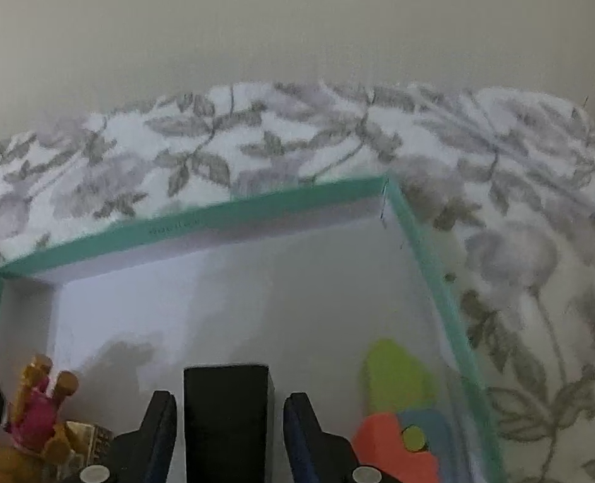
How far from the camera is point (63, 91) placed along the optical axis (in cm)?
30.6

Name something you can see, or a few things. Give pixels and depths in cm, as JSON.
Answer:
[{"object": "black charger block", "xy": [226, 437], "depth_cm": 11.3}, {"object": "teal-rimmed box", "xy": [194, 226], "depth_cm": 19.4}]

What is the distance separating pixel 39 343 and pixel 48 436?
0.071 metres

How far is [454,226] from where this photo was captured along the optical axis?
8.52 inches

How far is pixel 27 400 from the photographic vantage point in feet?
0.399

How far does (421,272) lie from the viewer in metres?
0.179

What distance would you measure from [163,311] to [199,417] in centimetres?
8.2

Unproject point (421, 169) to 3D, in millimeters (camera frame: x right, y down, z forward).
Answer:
(82, -49, 245)

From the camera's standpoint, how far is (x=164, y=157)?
10.22 inches

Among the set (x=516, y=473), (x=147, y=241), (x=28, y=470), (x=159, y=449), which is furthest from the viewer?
(x=147, y=241)

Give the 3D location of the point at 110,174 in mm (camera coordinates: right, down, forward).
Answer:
(-131, -52, 253)

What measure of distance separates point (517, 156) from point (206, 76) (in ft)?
0.865

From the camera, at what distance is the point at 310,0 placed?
0.911 feet

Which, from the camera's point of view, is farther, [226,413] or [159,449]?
[226,413]

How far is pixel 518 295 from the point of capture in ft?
0.621

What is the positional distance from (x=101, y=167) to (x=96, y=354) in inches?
5.93

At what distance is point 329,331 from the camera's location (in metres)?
0.177

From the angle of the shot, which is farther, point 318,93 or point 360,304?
point 318,93
